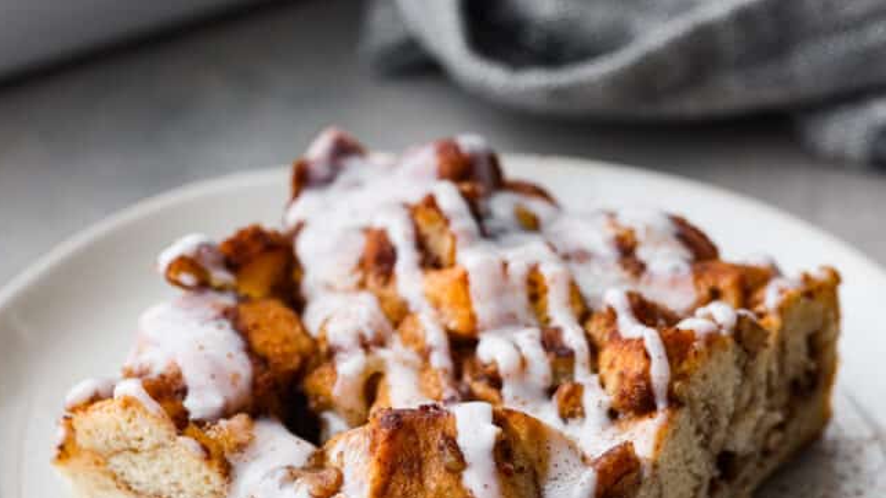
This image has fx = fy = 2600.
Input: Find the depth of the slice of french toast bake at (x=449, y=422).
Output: Approx. 38.3 cm.
